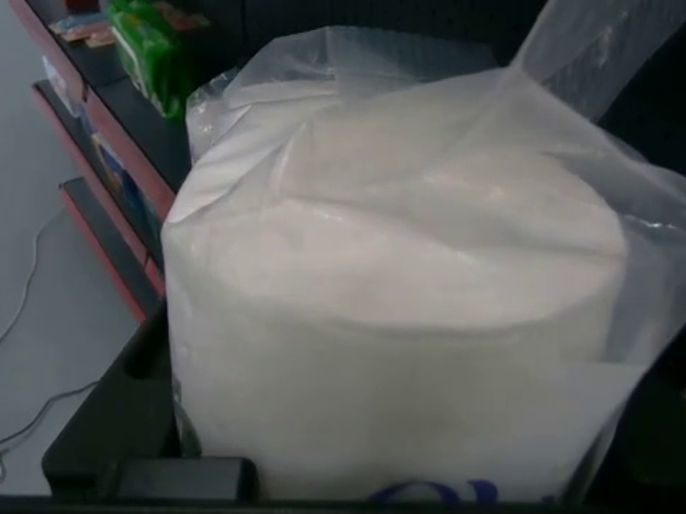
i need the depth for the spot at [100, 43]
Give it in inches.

29in.

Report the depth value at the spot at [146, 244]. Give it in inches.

37in.

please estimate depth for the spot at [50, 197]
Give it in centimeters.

145cm.

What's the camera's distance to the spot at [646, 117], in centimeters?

41cm.

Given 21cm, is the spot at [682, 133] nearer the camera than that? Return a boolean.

False

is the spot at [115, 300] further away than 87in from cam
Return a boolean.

False

